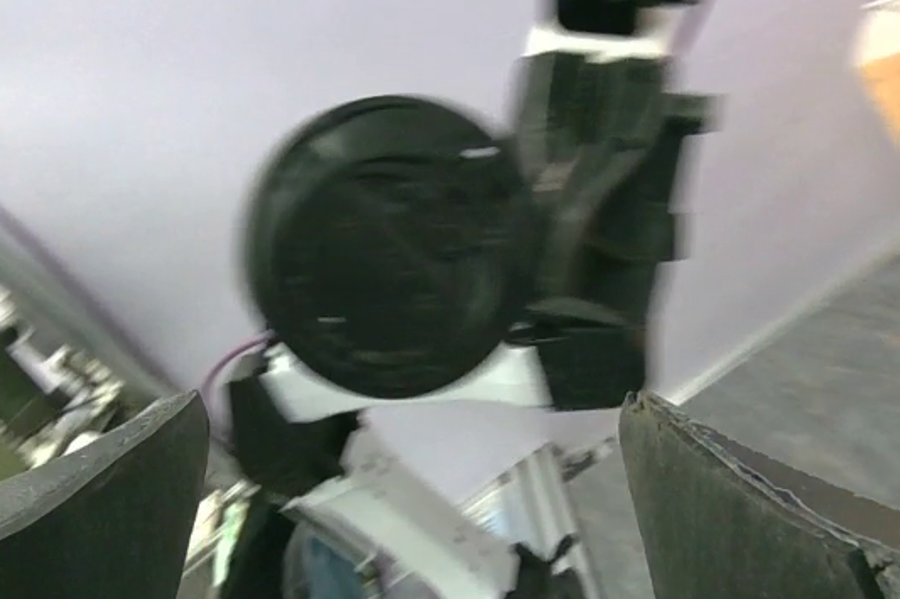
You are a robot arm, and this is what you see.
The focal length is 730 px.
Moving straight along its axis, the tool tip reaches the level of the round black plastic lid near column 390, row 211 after 0.07m.
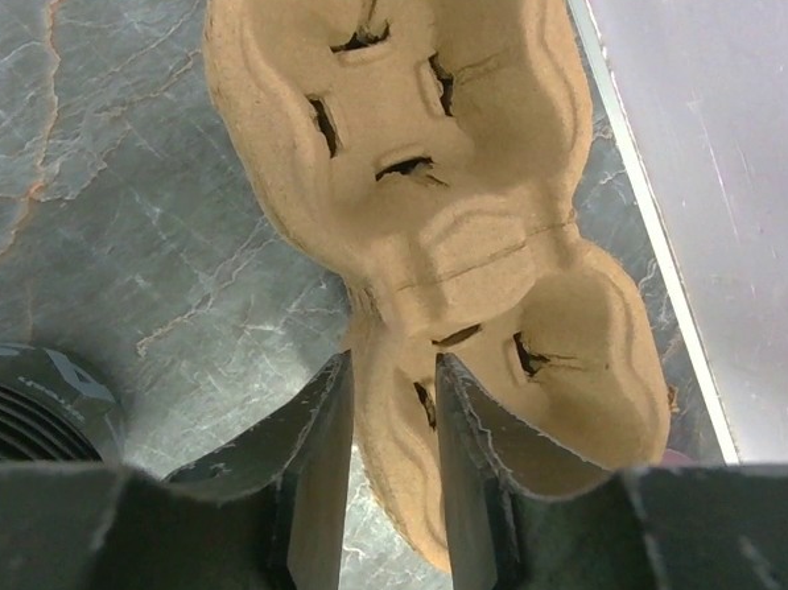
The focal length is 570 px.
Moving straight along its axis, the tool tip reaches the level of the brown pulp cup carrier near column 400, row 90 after 0.10m.
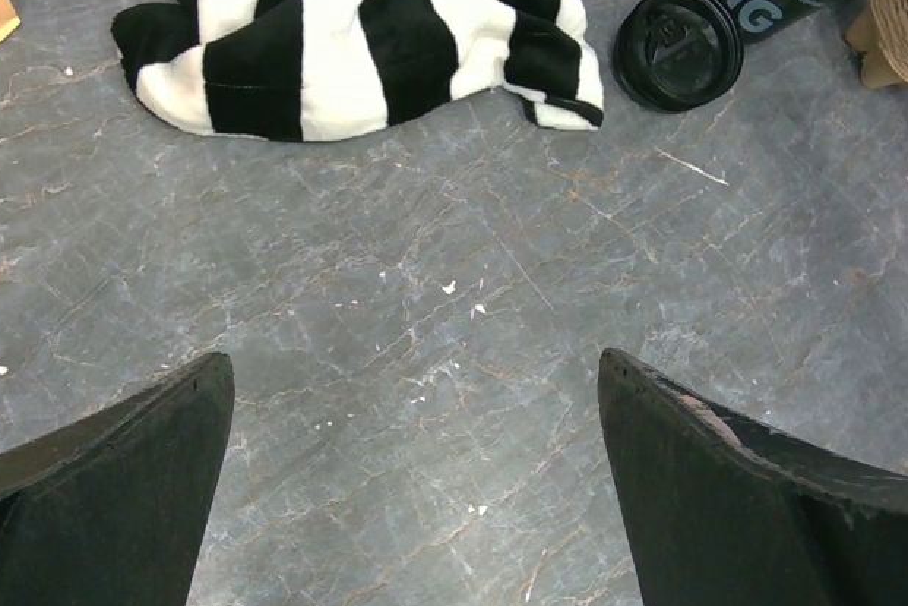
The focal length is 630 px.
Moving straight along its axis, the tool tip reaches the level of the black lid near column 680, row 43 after 0.37m.
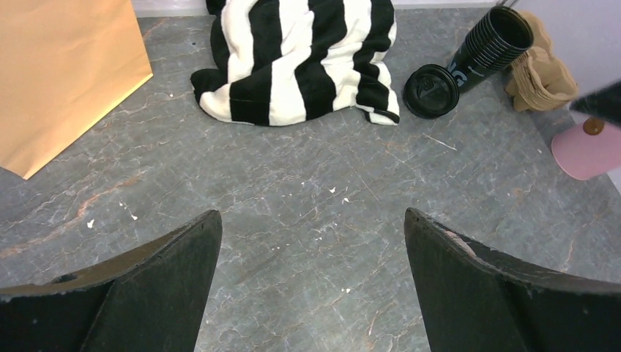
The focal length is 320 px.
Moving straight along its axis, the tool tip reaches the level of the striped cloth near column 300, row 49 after 0.37m.
